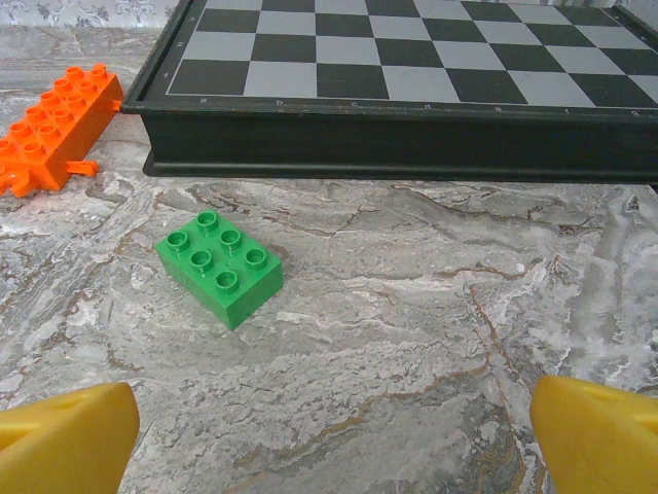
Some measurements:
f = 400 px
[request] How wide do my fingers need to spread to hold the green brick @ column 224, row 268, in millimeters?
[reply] About 34 mm, judging by the image.
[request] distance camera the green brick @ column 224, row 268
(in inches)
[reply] I'd estimate 6.7 in.
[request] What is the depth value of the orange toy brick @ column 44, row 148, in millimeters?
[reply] Approximately 214 mm.
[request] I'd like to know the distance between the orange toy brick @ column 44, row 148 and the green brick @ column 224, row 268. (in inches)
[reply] Around 5.2 in.
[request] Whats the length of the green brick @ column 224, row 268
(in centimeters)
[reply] It's 5.0 cm long.
